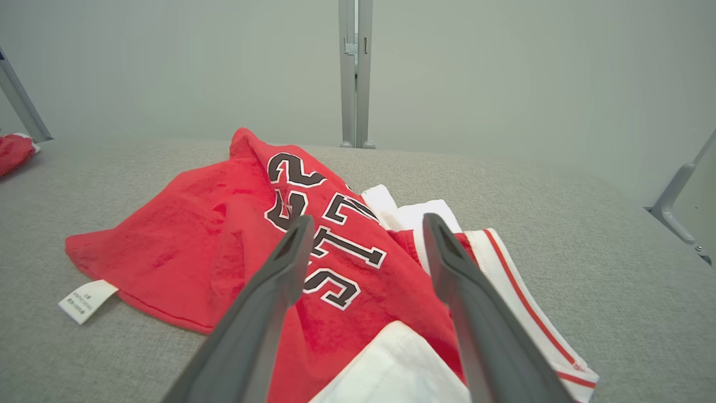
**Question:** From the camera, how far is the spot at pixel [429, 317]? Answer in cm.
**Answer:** 16.9 centimeters

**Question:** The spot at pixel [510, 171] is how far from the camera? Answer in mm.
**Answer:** 402 millimeters

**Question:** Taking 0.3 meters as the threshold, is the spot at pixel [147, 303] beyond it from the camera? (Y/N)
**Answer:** N

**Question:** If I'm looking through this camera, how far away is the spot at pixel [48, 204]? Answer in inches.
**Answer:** 11.8 inches

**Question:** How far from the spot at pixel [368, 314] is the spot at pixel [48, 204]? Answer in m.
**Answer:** 0.388 meters

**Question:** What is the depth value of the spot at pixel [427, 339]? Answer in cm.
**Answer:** 16.7 centimeters

